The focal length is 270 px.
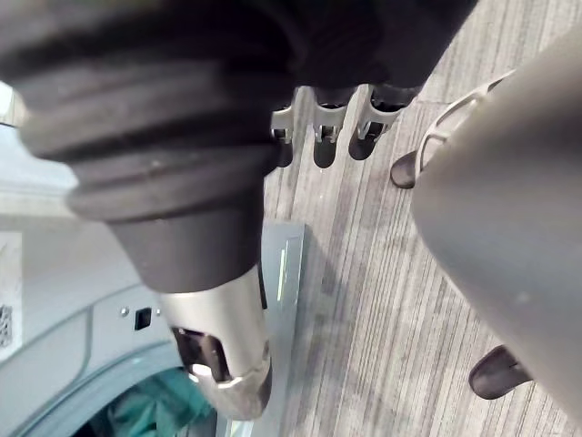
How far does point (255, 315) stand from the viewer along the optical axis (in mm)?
65

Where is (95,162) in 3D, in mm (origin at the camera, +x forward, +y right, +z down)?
(44, -30, -10)

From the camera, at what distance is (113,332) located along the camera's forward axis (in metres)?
0.165

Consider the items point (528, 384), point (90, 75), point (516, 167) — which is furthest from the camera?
point (528, 384)

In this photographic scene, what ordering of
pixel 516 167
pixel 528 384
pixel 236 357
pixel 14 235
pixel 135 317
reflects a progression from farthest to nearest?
pixel 528 384 > pixel 135 317 > pixel 14 235 > pixel 516 167 > pixel 236 357

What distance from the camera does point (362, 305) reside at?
554mm

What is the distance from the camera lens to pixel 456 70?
505mm

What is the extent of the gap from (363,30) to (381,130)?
101mm

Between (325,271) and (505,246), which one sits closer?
(505,246)

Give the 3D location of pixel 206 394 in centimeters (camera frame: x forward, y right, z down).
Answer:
(7.0, -1.9, 4.2)

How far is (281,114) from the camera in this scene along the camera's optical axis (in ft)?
0.450

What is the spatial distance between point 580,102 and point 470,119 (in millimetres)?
28

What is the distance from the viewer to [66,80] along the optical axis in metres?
0.038

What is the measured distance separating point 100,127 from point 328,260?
0.551m

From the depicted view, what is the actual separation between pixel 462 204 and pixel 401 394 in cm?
56.8

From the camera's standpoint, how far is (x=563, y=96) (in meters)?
0.080

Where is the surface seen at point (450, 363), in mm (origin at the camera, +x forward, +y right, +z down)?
(508, 308, 250)

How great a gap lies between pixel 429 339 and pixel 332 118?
516mm

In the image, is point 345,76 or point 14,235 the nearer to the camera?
point 345,76

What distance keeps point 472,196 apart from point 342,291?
48.6cm

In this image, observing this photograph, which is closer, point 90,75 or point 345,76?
point 90,75

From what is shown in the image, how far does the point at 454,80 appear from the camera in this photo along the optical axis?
50.8 centimetres

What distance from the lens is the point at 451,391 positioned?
0.511m
